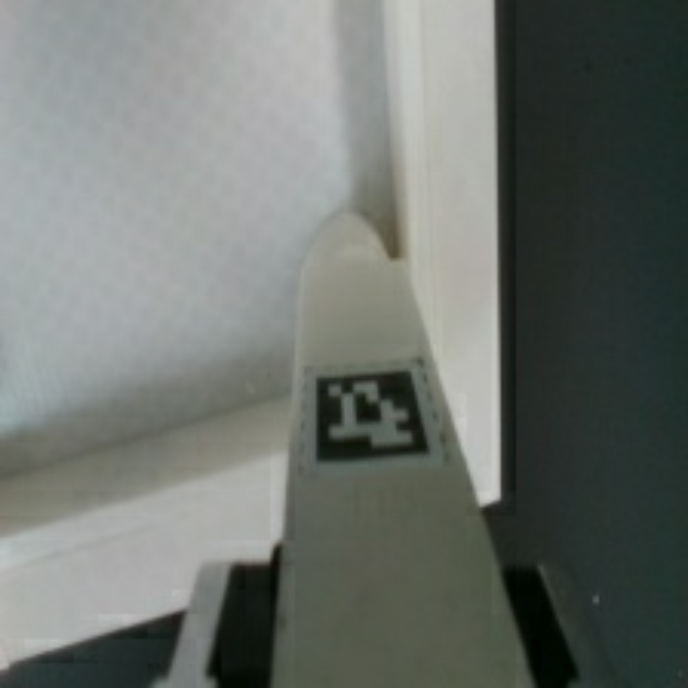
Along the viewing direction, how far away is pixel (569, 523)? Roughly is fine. 21 centimeters
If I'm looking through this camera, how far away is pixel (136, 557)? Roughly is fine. 16 centimeters
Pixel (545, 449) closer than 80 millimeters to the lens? no
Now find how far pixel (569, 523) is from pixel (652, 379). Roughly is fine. 5 centimeters
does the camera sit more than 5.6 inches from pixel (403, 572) no
